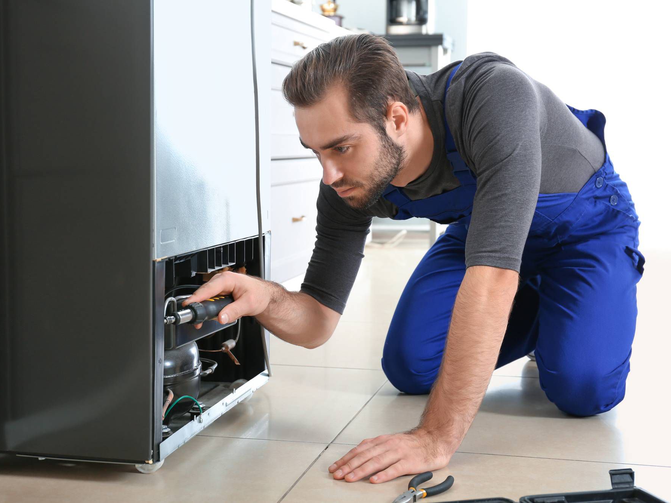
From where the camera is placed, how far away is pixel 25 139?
1.09 m

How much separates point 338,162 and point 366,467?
46cm

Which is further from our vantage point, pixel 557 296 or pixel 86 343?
pixel 557 296

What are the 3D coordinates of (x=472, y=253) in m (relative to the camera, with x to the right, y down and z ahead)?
(0.19, 0.00, 1.11)

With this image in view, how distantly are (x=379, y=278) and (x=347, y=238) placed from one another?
1.64m

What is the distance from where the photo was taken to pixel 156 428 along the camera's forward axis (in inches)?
43.6

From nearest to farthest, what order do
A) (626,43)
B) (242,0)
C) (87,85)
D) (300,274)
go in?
(87,85)
(242,0)
(300,274)
(626,43)

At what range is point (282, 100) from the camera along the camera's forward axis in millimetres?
2393

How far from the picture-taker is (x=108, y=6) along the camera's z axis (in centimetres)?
104

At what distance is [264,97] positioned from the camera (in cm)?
144

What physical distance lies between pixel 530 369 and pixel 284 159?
1047 mm

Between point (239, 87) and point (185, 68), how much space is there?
8.1 inches

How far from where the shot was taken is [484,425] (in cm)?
138

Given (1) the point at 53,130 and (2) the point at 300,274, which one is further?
(2) the point at 300,274

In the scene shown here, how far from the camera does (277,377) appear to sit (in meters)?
1.73

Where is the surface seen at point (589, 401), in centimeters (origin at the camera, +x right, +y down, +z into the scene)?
(46, 27, 141)

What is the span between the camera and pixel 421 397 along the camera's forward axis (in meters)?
1.59

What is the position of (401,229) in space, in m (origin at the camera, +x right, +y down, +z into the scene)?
(0.39, -0.13, 4.62)

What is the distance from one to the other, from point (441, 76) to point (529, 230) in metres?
0.36

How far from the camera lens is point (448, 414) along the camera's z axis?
1128 millimetres

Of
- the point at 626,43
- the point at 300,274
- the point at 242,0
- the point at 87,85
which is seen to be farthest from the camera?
the point at 626,43

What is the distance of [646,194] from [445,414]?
352cm

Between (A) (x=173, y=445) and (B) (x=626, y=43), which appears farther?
(B) (x=626, y=43)
